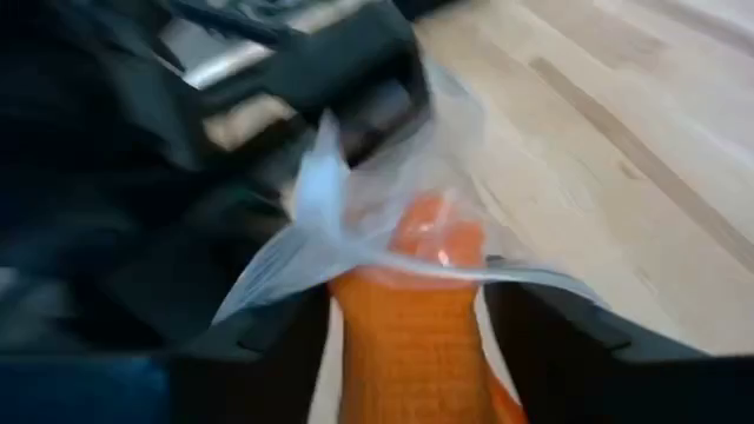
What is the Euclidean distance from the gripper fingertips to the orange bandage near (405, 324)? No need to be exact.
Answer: 0.02 meters.
